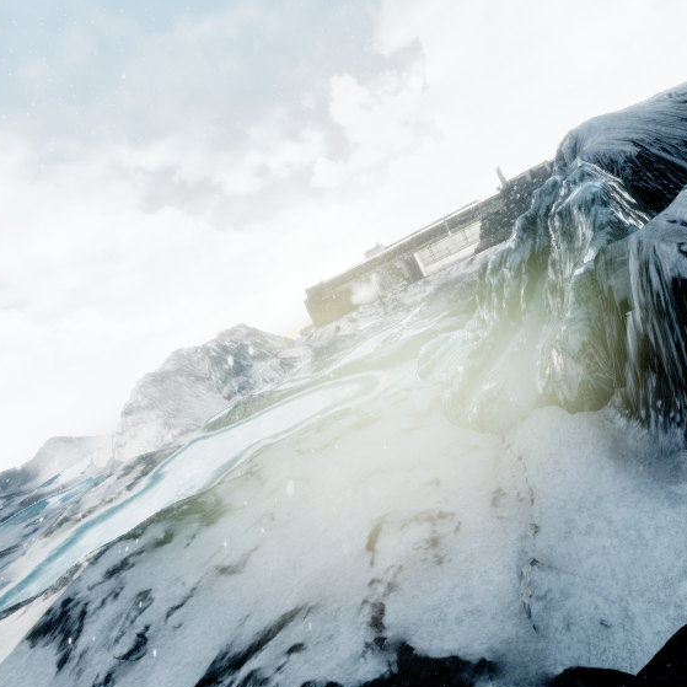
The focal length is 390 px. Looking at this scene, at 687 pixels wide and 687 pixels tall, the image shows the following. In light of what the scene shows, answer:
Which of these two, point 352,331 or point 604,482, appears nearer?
point 604,482

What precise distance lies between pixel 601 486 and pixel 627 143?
6.80m

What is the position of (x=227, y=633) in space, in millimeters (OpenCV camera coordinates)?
(-1945, 4867, 6766)

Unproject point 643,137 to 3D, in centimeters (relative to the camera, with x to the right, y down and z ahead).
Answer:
(611, -421, 791)

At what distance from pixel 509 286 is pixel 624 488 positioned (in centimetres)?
539

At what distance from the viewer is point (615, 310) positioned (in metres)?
5.34

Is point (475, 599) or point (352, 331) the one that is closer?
point (475, 599)

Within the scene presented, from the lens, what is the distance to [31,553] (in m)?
18.1

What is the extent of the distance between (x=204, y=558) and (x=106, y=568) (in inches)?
136

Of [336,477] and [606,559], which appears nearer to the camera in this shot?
[606,559]

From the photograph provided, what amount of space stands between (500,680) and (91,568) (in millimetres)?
11394

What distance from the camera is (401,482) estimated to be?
846 cm

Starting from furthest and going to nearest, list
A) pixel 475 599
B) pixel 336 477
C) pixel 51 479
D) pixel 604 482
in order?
pixel 51 479
pixel 336 477
pixel 604 482
pixel 475 599

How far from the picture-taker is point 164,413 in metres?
29.9

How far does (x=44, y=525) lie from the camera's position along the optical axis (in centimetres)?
2189

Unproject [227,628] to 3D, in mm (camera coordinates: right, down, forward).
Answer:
(-1983, 4878, 6896)

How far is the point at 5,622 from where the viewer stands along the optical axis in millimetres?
10574

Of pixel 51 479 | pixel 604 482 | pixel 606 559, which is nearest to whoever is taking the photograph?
pixel 606 559

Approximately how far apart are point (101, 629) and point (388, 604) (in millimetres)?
6786

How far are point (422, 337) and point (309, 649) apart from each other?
14250 millimetres

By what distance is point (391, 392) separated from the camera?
14256 millimetres

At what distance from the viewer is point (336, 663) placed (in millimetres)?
4890

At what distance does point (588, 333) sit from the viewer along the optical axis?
6.27 meters
